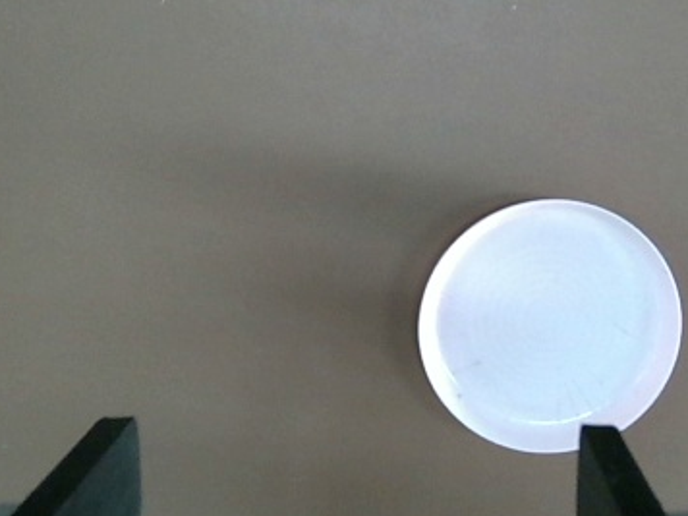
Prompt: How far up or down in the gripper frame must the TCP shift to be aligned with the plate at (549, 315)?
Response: 88 mm down

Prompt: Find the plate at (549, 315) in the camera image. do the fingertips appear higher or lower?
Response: lower

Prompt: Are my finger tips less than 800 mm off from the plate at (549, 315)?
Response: yes

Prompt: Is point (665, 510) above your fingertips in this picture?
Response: no

